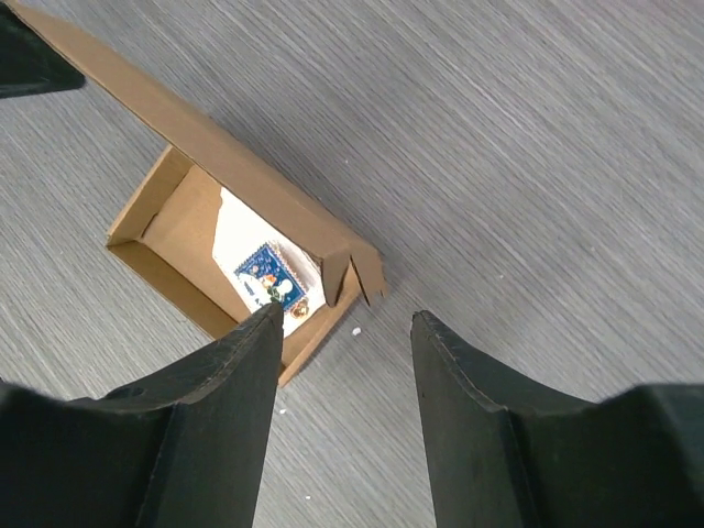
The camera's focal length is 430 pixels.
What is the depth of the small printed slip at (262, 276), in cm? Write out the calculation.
Actual size ≈ 3.7 cm
Edge pixels: (249, 258), (286, 311)
Size in the image = sqrt((286 - 249)^2 + (311 - 258)^2) = 65 px
Depth = focal length * actual size / size in the image = 430 * 3.7 / 65 = 24.5 cm
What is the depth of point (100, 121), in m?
0.268
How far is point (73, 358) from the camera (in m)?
0.263
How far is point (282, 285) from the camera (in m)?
0.242
